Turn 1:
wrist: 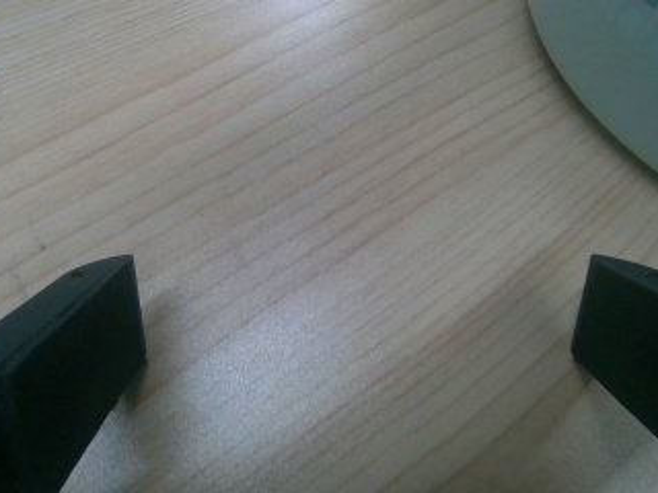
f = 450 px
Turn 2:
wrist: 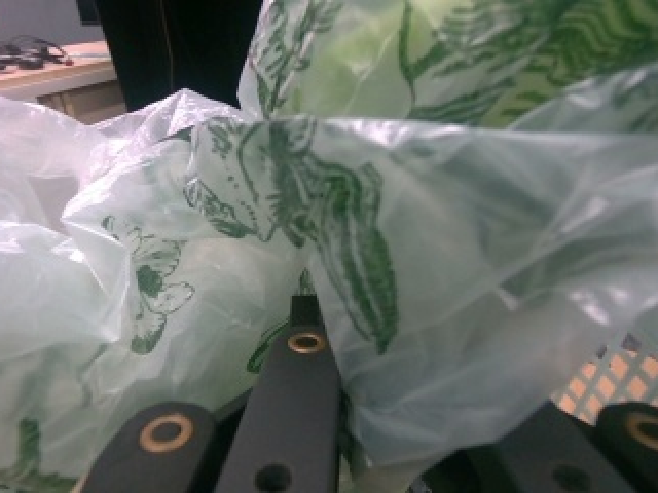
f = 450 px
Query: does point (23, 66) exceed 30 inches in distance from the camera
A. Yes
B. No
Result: A
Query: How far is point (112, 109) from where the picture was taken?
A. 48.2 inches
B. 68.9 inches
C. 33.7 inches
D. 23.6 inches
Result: B
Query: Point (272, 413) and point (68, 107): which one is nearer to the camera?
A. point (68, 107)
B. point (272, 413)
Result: B
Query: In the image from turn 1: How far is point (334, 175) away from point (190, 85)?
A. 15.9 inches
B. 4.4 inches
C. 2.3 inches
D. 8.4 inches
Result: C
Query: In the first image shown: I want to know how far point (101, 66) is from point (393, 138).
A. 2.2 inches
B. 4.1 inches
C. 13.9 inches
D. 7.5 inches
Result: B
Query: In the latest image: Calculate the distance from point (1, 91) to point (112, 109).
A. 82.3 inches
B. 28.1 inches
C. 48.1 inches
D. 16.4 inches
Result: D
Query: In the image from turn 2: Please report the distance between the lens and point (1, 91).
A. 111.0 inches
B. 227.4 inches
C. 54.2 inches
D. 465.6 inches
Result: C
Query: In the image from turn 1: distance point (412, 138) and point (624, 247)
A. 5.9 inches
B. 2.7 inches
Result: B
